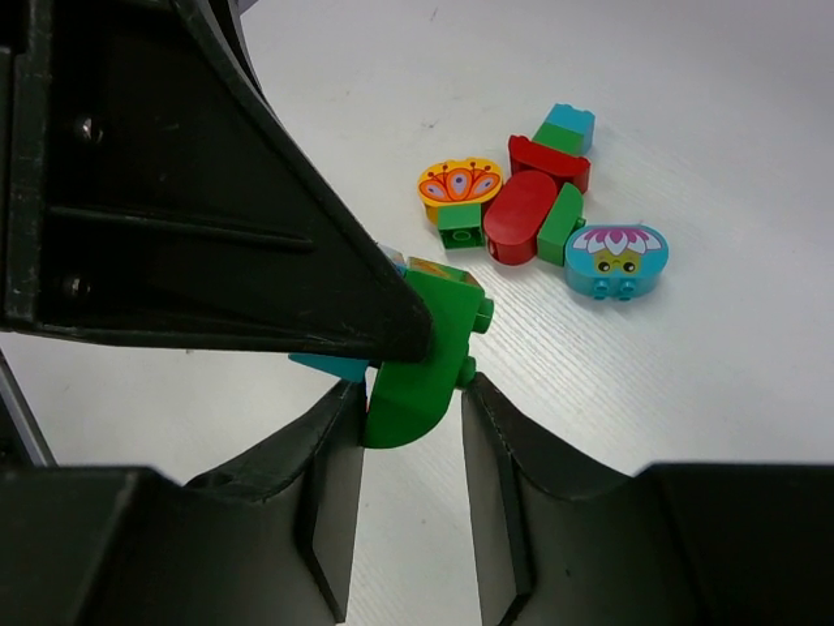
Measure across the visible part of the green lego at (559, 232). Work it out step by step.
Actual size ≈ 5.1 cm
Opposite edges: (545, 260), (580, 192)
Size in pixels = √((580 − 545)² + (260 − 192)²) = 76 px
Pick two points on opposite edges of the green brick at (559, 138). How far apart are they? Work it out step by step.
Actual size ≈ 3.3 cm
Opposite edges: (538, 131), (581, 146)
Size in pixels = √((581 − 538)² + (146 − 131)²) = 46 px
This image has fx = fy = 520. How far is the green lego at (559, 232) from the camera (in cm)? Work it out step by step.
Depth = focal length × actual size / size in pixels = 520 × 5.1 / 76 = 34.9 cm
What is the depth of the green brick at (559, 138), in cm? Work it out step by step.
Depth = focal length × actual size / size in pixels = 520 × 3.3 / 46 = 37.3 cm
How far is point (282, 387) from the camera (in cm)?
38.1
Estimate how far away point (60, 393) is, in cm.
42.8
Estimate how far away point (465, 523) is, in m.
0.09
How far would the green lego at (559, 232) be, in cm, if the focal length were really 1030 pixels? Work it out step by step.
Depth = focal length × actual size / size in pixels = 1030 × 5.1 / 76 = 69.1 cm
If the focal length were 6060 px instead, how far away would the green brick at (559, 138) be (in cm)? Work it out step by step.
Depth = focal length × actual size / size in pixels = 6060 × 3.3 / 46 = 434.7 cm
